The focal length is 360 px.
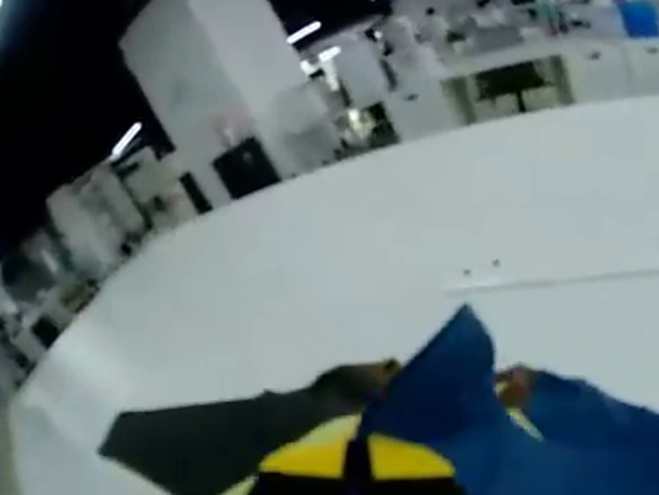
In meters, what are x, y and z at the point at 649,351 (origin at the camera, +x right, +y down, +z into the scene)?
(0.245, 0.076, 0.180)

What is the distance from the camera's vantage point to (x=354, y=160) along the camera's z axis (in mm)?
1014

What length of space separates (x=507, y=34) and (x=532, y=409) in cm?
359.2

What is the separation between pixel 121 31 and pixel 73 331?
109.55 inches

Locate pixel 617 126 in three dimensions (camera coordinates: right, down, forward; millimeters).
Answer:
(543, -246, 485)

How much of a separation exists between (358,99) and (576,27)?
13.779 ft

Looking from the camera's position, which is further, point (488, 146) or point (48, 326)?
point (48, 326)

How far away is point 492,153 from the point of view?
0.621 m

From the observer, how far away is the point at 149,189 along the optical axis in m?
4.983

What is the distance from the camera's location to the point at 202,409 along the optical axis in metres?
0.383

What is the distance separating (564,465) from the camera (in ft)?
0.496

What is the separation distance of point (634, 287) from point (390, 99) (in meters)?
2.114

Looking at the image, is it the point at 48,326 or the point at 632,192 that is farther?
the point at 48,326

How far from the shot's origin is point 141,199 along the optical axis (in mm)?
5070

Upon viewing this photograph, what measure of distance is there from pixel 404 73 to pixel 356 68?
30.8 centimetres

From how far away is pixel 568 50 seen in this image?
148.8 cm

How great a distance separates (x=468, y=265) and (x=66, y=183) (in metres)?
5.706

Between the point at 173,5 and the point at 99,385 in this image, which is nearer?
the point at 99,385

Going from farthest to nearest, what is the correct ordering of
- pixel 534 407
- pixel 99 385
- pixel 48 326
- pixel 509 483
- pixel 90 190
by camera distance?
pixel 90 190
pixel 48 326
pixel 99 385
pixel 534 407
pixel 509 483

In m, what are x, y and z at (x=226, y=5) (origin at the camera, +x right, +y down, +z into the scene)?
(-0.868, -1.986, 2.329)

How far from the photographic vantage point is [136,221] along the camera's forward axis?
198.20 inches

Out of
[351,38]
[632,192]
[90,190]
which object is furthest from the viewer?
[90,190]

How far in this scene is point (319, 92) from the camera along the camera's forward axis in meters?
2.366
